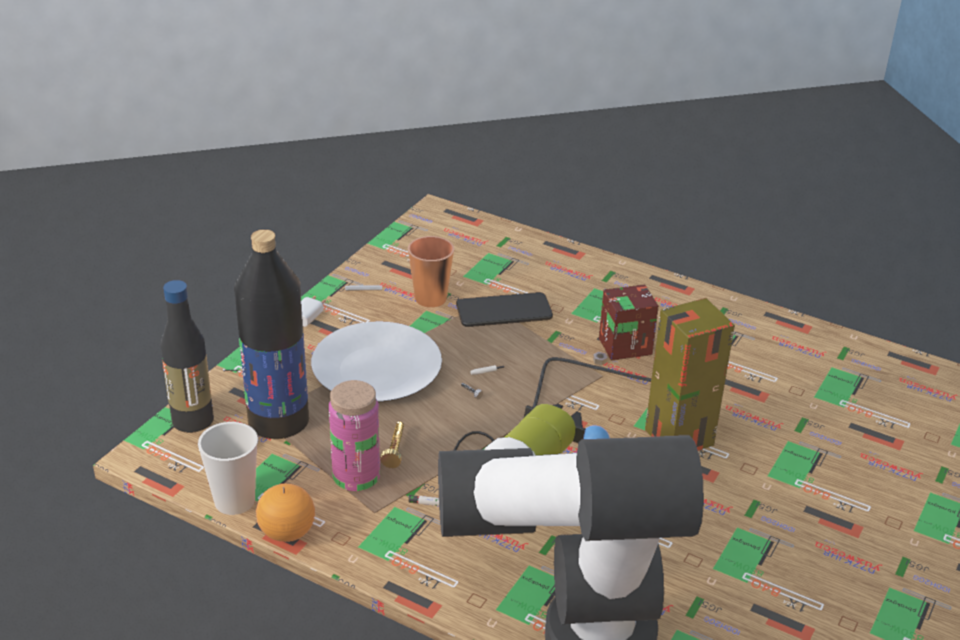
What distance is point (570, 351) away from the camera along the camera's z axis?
6.651ft

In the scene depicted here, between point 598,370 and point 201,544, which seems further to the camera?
point 201,544

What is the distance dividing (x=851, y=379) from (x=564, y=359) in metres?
0.44

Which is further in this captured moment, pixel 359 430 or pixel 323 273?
pixel 323 273

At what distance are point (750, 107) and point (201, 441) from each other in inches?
139.36

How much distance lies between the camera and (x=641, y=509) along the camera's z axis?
126.3cm

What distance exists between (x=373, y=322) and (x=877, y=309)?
2.17m

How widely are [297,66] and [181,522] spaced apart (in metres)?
1.89

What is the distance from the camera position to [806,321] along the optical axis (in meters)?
2.11

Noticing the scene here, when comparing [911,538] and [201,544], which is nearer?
[911,538]

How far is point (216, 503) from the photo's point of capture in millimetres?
1715

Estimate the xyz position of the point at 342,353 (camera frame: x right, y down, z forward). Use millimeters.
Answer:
(-211, 51, 1993)

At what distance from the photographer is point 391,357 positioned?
6.538ft

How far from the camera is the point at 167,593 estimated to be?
2818 millimetres

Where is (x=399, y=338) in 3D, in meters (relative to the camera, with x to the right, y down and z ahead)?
(-0.125, 0.029, 2.020)

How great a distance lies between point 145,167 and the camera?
4.33 m

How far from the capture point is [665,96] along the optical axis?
4811mm

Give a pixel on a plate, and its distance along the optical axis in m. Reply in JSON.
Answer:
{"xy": [378, 358], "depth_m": 1.990}
